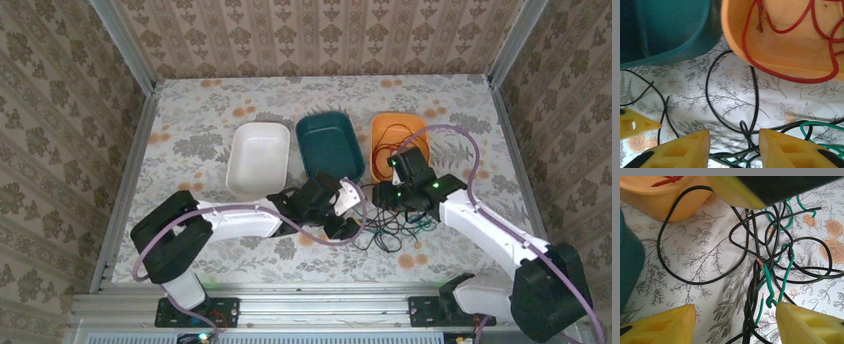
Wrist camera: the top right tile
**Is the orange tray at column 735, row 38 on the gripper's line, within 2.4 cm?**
No

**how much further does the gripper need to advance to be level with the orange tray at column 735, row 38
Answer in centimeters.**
5.4

